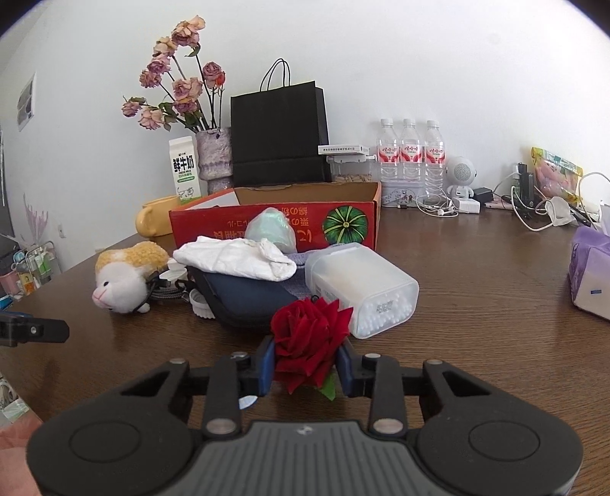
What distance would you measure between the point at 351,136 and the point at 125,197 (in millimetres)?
928

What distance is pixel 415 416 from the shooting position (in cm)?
13.0

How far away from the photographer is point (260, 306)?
8.05 inches

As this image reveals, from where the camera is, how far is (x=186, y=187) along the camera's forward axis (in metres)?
0.746

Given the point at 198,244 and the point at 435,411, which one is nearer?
the point at 435,411

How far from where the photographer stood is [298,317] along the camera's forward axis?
0.132 meters

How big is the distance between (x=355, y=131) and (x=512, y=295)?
630 mm

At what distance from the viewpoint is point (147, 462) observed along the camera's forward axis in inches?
1.42

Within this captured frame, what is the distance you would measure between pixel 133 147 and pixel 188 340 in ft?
3.443

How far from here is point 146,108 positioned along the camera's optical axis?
635 millimetres

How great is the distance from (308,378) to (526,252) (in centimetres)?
40.8

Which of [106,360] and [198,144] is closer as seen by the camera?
[106,360]

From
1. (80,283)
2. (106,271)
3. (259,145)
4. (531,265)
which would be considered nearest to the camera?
(106,271)

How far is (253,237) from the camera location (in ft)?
1.020

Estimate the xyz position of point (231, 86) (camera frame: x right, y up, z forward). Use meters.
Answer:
(-0.230, 0.518, 0.777)

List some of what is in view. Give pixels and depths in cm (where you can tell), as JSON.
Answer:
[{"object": "white cloth", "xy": [237, 260], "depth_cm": 24.0}, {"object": "purple tissue pack", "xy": [590, 275]}, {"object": "clear cotton-swab box", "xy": [361, 288]}]

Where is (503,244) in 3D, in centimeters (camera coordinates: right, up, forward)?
(32.2, 1.4, 38.2)

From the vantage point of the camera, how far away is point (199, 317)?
0.823 ft
